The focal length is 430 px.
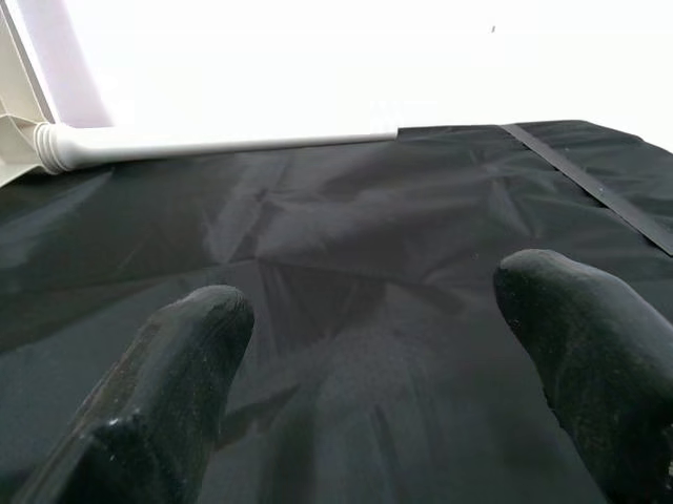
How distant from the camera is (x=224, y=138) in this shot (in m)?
0.476

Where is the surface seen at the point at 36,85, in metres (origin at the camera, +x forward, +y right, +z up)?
(0.436, -0.309, 0.167)

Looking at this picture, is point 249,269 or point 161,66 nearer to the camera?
point 249,269

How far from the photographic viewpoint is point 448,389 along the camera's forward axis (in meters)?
0.172

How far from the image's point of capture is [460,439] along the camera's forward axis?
15.0cm

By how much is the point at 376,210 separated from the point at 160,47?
0.313 metres

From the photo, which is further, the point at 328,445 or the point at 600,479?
the point at 328,445

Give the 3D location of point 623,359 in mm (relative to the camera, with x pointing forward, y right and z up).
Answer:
(61, 42, -16)

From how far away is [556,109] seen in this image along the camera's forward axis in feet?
1.566

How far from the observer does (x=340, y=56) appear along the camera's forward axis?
1.520ft

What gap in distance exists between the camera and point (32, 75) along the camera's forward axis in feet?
1.411

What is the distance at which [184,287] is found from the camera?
0.243m

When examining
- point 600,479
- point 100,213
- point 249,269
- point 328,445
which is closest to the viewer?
point 600,479

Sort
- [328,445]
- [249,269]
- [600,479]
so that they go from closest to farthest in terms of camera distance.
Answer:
[600,479] → [328,445] → [249,269]

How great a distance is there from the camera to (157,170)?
433 millimetres

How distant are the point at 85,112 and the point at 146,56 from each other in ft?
0.312

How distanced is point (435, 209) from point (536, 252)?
0.256 m

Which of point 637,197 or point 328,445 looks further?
point 637,197

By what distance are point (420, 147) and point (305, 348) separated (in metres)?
0.338

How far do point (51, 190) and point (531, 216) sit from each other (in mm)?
421

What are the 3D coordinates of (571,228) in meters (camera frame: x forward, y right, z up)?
(0.314, 0.175, 0.014)

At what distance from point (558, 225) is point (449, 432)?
22.5 cm

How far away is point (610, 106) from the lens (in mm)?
474
